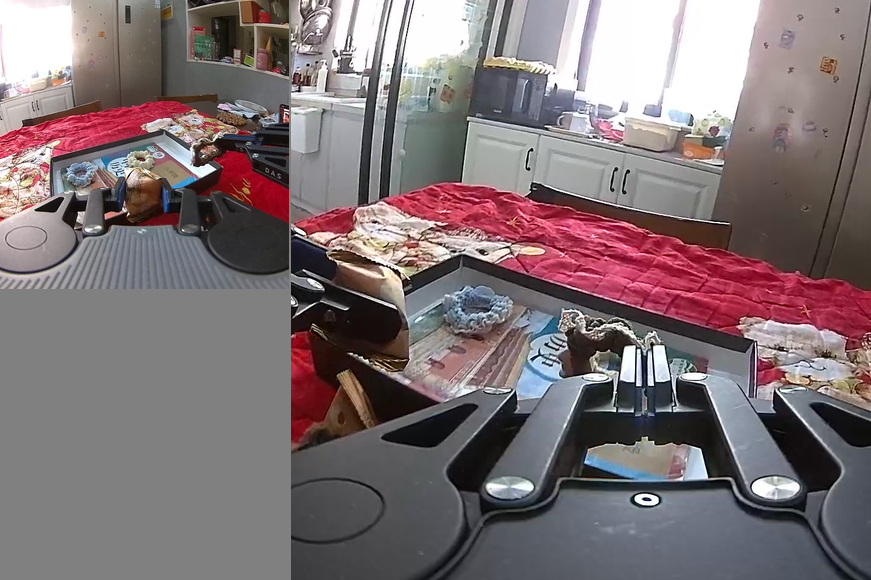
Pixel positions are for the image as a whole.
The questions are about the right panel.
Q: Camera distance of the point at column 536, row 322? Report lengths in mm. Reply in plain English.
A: About 441 millimeters.
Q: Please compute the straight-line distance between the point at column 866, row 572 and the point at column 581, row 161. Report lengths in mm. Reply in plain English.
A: Roughly 2106 millimeters.
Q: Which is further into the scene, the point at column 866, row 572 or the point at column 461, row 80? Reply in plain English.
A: The point at column 461, row 80 is the more distant one.
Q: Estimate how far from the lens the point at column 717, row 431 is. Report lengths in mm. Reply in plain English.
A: Somewhere near 74 millimeters.
